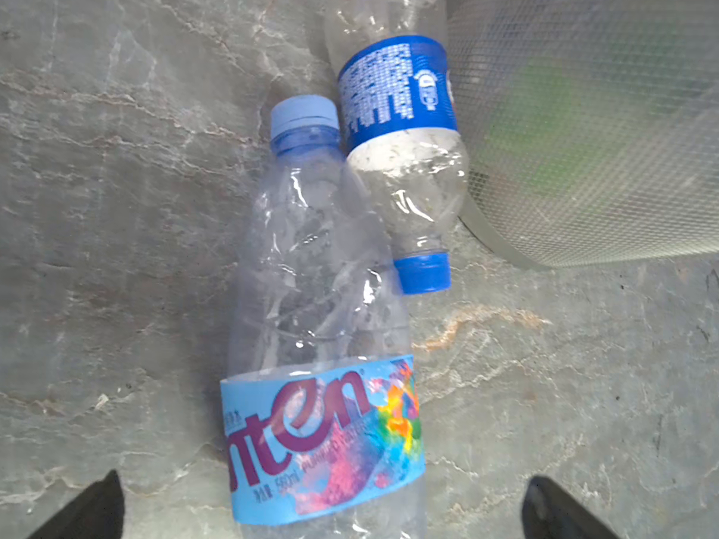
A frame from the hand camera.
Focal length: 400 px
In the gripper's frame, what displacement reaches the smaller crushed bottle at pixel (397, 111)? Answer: right by 42 mm, then up by 68 mm, then forward by 137 mm
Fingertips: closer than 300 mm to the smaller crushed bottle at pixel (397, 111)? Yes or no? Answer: yes
